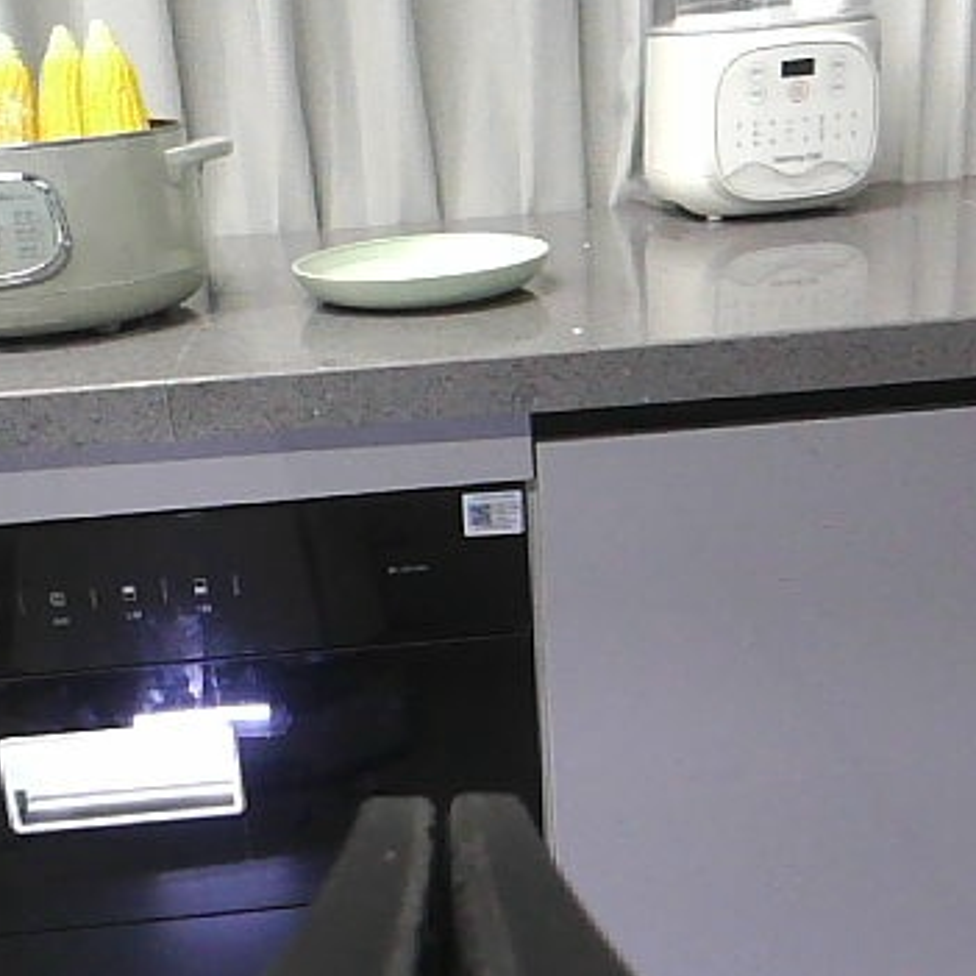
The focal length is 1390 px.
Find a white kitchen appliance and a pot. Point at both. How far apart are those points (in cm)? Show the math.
White kitchen appliance: at (757, 57), depth: about 121.5 cm
Pot: at (70, 234), depth: about 94.4 cm
Gap in the image plane: about 56.7 cm
Depth gap = 121.5 - 94.4 = 27.1 cm
Total distance = sqrt(gap in the image plane^2 + depth gap^2) = sqrt(56.7^2 + 27.1^2) = 62.8 cm
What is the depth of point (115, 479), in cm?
89.6
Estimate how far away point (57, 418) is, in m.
0.866
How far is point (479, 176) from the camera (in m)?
1.461
